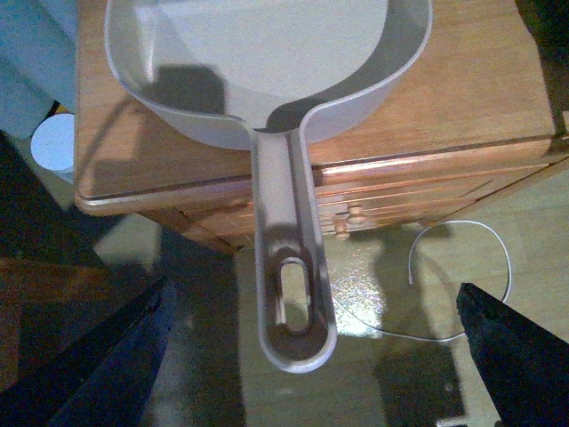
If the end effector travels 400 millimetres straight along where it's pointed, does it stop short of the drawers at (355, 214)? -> No.
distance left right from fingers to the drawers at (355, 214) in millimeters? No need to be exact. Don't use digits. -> Right by seventy-seven millimetres.
